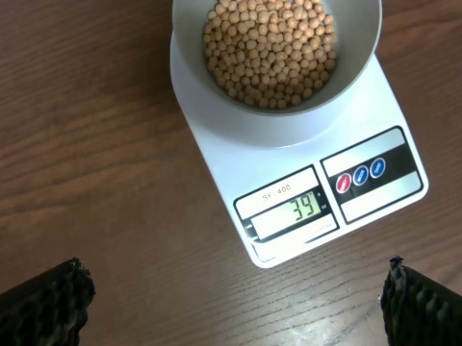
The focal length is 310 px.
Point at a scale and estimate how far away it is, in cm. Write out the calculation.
Location: (306, 190)
Opposite edges: (205, 159), (385, 79)
Size in the image = sqrt((385 - 205)^2 + (159 - 79)^2) = 197 px
True size ≈ 15.1 cm
Depth = focal length * true size / size in the image = 310 * 15.1 / 197 = 23.8 cm
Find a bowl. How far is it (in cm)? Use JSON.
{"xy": [357, 13], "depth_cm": 20.0}
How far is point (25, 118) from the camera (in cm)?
26.4
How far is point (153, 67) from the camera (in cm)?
26.3
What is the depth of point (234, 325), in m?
0.259
